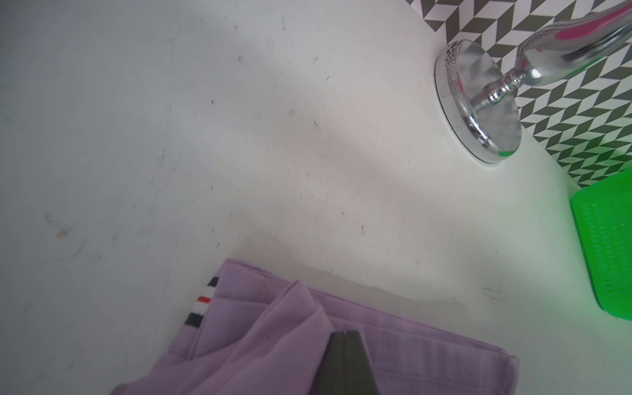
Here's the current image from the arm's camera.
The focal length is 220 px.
Please report the distance between the lens and the spot at pixel (180, 38). I need it in cm. Roughly is fine.
13 centimeters.
Check whether the distance from the camera to the spot at pixel (173, 142) is below 20 centimeters. Write 1 for yes and 0 for no.
1
Quick one: depth of the spot at pixel (534, 199) (cm)? Roughly is fine.
34 centimeters.
Roughly how far is the spot at pixel (180, 38) from the spot at pixel (489, 161) in the actual scene (cm)? Roughly is fine.
32 centimeters.
How far is the spot at pixel (489, 161) beyond the spot at pixel (156, 155) as seen from the camera (cm)? Roughly is fine.
16 centimeters.
what depth is the spot at pixel (551, 145) at
I need it in cm. Roughly is fine.
42 centimeters.
Estimate the camera's range to the spot at pixel (85, 34). I need it in cm. Roughly is fine.
11 centimeters.
